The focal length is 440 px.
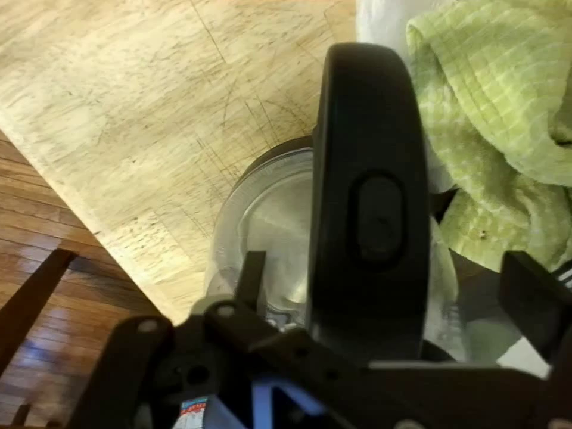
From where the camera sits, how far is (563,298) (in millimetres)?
122

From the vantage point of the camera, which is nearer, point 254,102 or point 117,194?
point 254,102

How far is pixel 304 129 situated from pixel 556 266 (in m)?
0.19

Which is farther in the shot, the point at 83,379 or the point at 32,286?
the point at 83,379

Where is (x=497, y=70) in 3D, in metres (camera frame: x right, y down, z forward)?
(0.124, -0.084, 0.252)

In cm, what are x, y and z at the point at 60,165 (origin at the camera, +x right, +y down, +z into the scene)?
(-17.2, -3.7, 34.2)

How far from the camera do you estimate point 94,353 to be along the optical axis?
66.68 inches

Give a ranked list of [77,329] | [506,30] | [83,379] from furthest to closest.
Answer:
1. [83,379]
2. [77,329]
3. [506,30]

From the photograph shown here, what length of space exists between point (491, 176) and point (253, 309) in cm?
21.8

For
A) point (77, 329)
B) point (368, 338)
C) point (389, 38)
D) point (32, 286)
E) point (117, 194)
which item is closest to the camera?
point (368, 338)

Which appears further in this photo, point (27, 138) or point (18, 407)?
point (18, 407)

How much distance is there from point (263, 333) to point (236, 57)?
240 millimetres

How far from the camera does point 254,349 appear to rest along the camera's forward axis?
9.4cm

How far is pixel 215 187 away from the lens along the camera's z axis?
346 mm

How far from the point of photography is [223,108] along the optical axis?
1.040 feet

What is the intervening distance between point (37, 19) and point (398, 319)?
0.30 metres

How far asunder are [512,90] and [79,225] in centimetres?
142.7

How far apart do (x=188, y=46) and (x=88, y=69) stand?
72 mm

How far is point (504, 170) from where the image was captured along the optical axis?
288 mm

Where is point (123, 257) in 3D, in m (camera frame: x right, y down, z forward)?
(-0.140, 0.037, 0.382)

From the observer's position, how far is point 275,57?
0.30m

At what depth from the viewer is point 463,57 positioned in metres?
0.26

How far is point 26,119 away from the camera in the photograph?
1.068 ft
